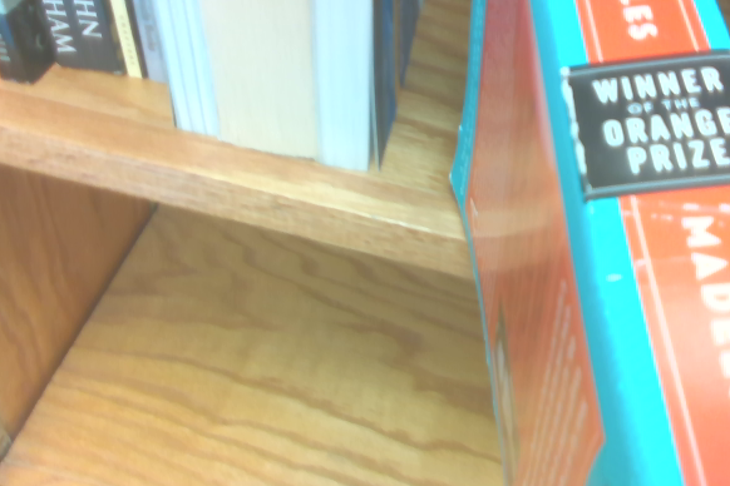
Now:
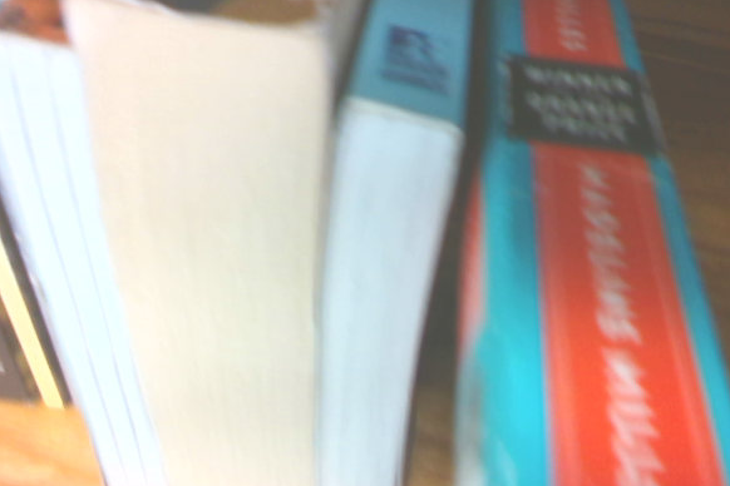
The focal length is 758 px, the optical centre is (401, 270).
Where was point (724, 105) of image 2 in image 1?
out of view
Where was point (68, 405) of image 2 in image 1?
[145, 76]
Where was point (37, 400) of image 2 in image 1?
[123, 71]
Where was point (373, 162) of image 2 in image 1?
out of view
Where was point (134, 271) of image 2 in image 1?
out of view
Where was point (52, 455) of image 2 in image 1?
[135, 103]
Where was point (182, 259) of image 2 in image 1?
out of view
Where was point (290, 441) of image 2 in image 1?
[297, 51]
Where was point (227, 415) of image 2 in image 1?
[255, 25]
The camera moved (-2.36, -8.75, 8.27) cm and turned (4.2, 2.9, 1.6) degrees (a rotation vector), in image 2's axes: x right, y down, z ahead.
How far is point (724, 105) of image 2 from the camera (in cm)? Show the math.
Match in image 1: out of view, so can't triangulate
Depth ≈ 39.2 cm
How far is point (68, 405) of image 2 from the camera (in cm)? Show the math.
Match in image 1: (145, 76)
Lens distortion: small
Corrected for the turn = (145, 76) rotated by (-4.2, -2.9, -1.6) degrees = (101, 139)
Parallax in y = 139 − 405 = -266 px
Pixels from centre = 139 − 270 = -131 px
Depth = (focal length × move down − pixels from centre × move ahead) / parallax = (758 × (-8.75) − (-131) × 8.27) / (-266) = (-6632.5 − (-1083.37)) / (-266) = -5549.13 / (-266) = 20.9 cm
